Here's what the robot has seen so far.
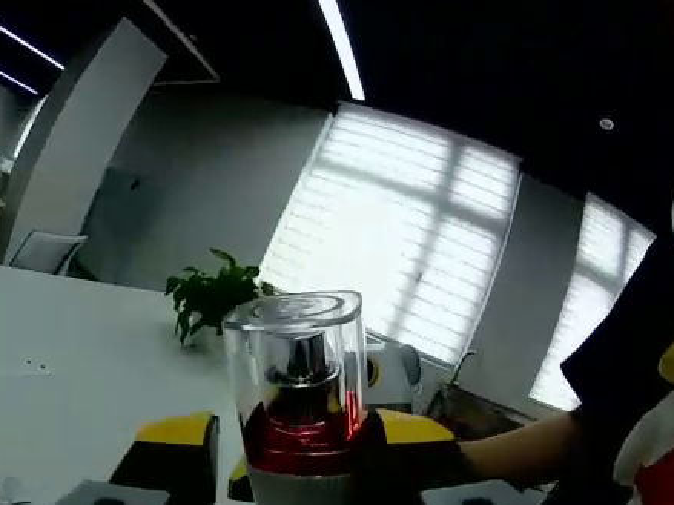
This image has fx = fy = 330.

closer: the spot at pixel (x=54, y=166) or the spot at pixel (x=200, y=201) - the spot at pixel (x=54, y=166)
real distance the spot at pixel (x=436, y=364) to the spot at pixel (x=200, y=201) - 253 centimeters
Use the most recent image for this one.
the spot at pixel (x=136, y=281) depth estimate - 284 centimeters
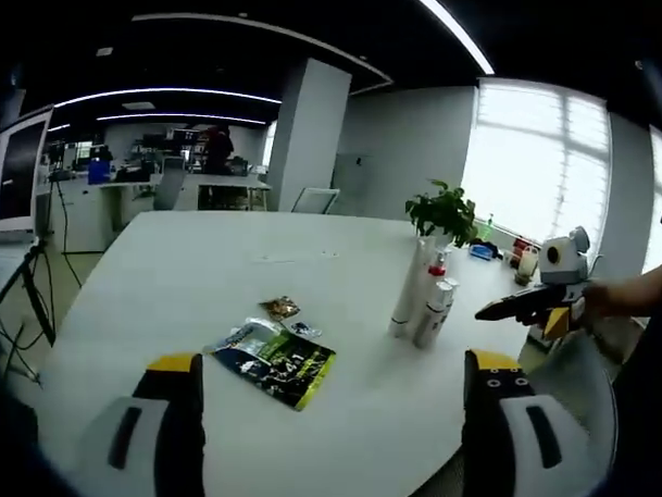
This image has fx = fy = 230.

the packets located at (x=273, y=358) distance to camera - 29 centimeters
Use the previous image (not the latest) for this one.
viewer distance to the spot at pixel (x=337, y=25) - 165 centimeters
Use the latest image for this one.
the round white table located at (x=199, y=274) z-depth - 46 centimeters
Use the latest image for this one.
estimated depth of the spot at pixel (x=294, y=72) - 259 centimeters
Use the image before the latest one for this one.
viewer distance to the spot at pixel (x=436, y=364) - 227 centimeters
